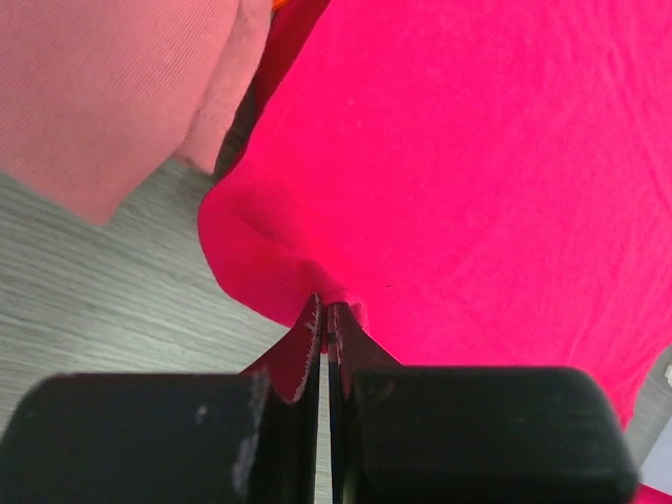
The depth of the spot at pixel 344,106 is 0.20 m.
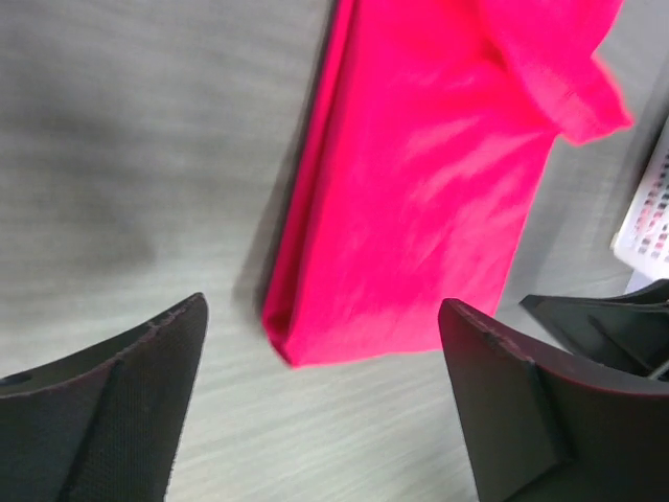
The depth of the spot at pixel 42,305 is 0.14 m.
